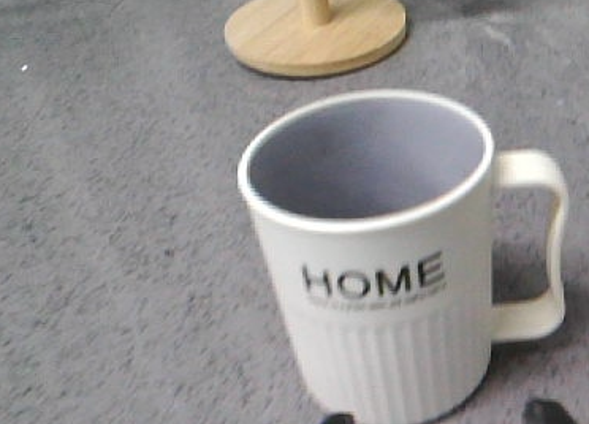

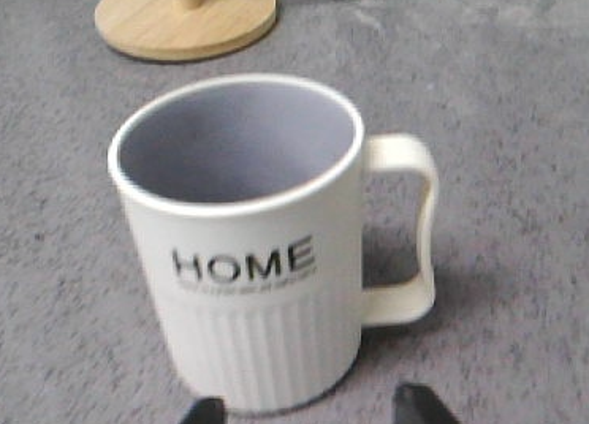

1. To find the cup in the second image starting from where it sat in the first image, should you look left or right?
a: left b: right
a
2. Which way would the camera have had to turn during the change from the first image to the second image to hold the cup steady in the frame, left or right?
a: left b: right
a
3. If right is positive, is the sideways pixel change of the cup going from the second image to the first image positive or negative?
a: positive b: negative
a
